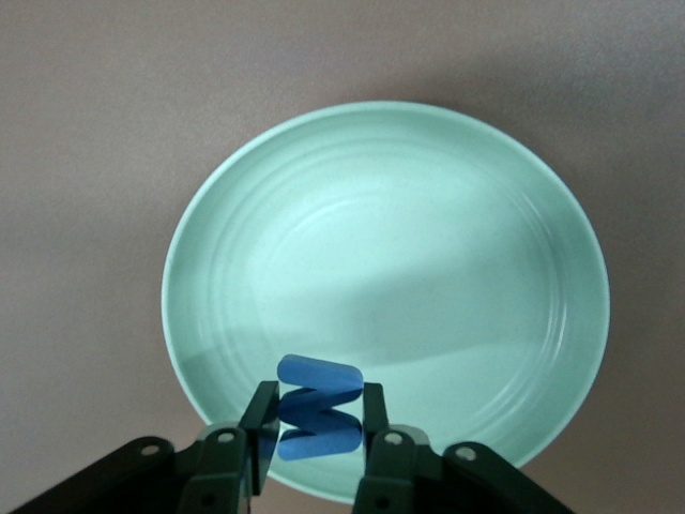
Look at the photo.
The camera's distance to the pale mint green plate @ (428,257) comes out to 20 cm.
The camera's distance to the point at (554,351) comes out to 20 cm.
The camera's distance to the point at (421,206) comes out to 19 cm.
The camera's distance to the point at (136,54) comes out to 18 cm.
